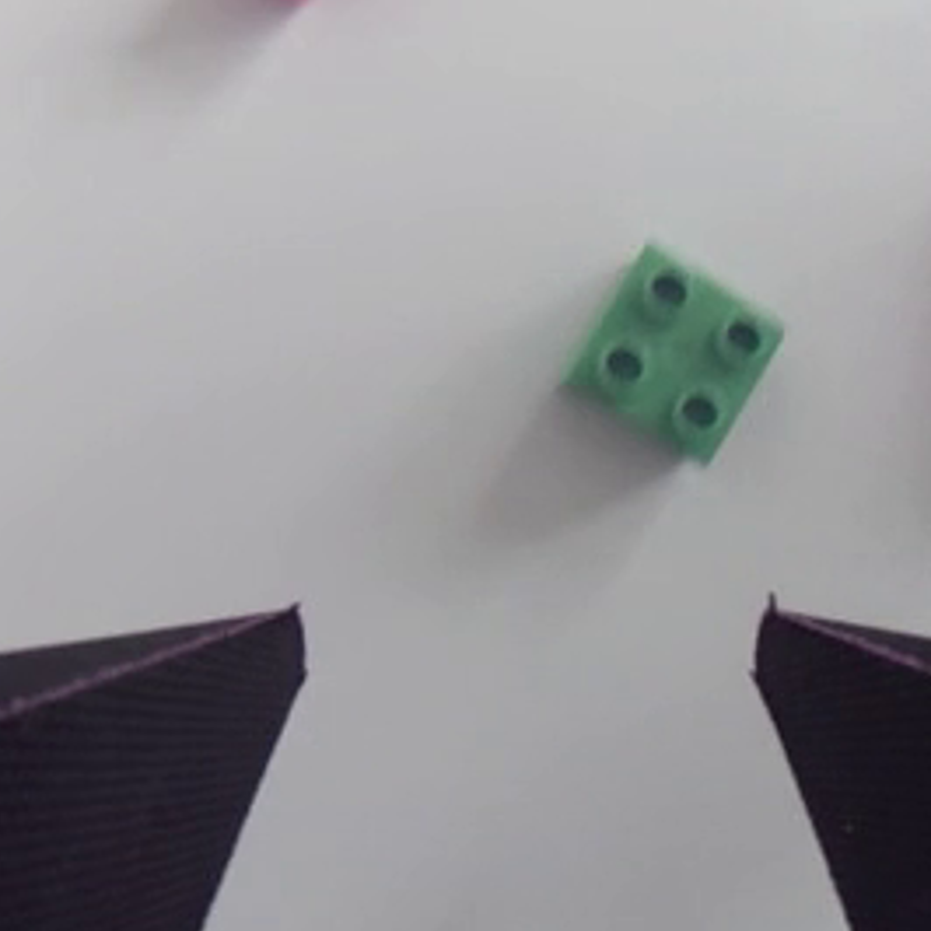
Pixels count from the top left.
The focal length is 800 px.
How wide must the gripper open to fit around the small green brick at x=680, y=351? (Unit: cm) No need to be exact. 3cm
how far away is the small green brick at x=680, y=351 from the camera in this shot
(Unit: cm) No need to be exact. 14cm
